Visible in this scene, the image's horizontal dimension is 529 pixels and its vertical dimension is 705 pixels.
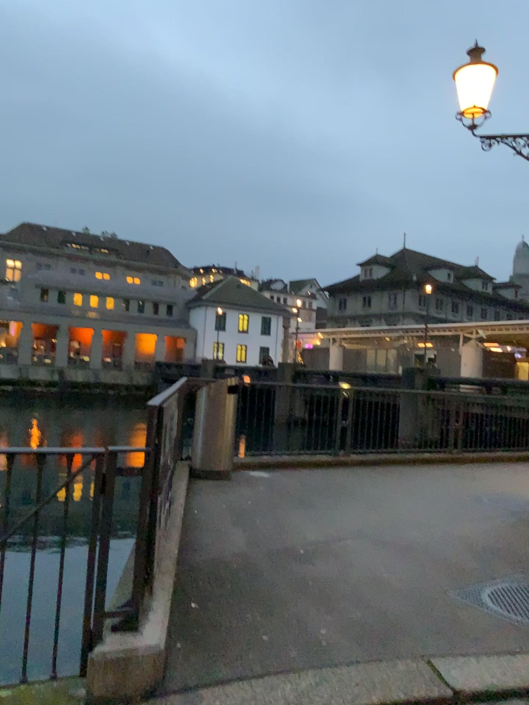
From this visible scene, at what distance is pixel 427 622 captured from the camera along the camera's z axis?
3232 millimetres

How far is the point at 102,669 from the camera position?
7.95ft

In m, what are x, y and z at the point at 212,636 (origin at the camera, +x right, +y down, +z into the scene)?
(-0.26, 1.45, 2.92)

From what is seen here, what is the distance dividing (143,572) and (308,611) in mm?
1044

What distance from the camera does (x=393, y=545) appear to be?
14.5 ft

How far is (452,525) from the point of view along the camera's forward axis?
4906 mm

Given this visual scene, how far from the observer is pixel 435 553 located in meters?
4.31

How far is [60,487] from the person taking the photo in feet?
8.07

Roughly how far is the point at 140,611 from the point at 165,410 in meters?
0.94

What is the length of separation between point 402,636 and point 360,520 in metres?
1.93

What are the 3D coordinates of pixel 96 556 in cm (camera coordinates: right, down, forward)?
(-72, 91, 251)

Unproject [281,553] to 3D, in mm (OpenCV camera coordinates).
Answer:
(123, 1463, 4094)

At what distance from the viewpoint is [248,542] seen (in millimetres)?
4285

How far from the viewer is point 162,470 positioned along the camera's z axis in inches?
109

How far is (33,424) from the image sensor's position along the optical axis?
2.42 m
